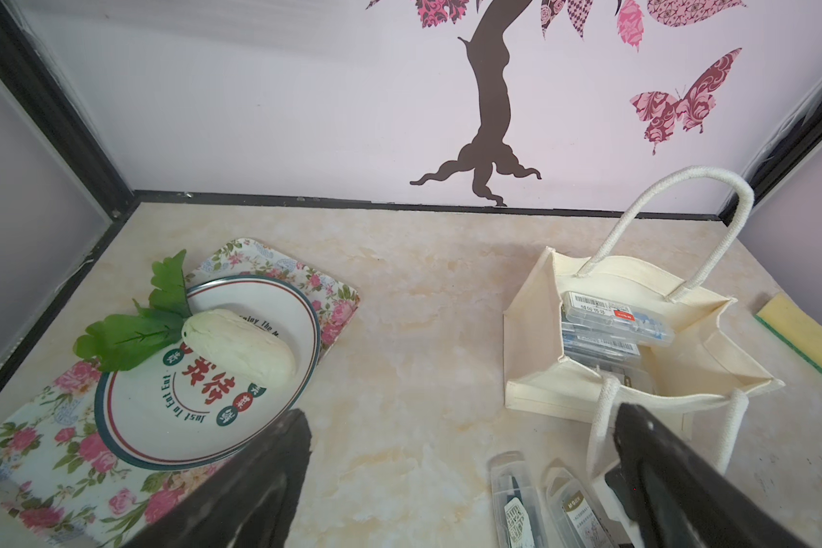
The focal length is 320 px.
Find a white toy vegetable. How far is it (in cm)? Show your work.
Location: (247, 351)
Endpoints: (188, 318), (292, 377)
Apparent span = √((292 - 188)² + (377 - 318)²) = 120 px
True span ≈ 12.5 cm
Distance from the camera = focal length × true span / apparent span = 320 × 12.5 / 120 = 33.3 cm
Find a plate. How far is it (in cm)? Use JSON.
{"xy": [179, 411], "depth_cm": 32.2}
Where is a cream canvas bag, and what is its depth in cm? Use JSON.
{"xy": [704, 365], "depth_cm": 35.1}
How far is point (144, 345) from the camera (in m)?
0.343
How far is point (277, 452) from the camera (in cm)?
8.2
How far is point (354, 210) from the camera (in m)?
0.554
